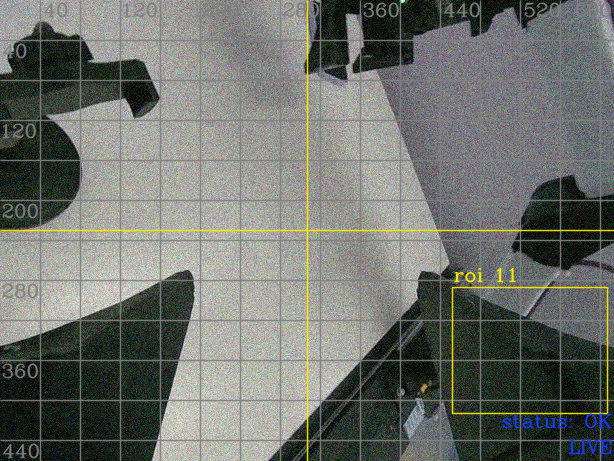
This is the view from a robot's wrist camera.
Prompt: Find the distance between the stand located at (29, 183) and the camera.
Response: about 30.9 cm

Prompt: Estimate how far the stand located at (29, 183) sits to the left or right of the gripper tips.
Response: left: 23.1 cm

